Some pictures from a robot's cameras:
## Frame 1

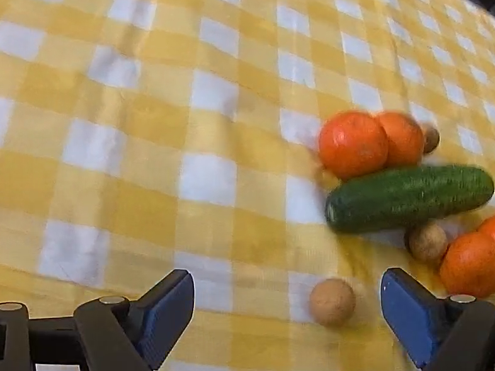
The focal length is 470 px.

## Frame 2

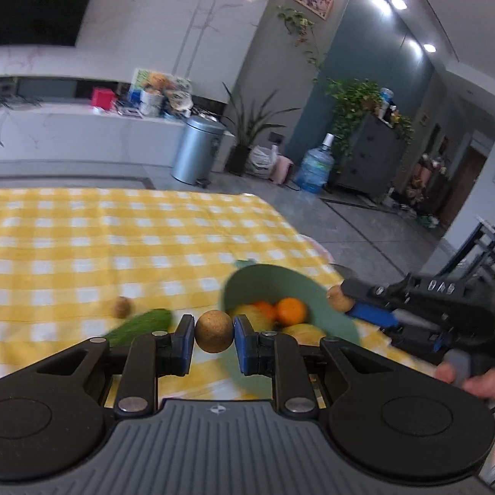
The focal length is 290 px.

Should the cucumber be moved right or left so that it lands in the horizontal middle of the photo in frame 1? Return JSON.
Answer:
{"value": "left"}
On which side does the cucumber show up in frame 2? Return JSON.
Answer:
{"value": "left"}
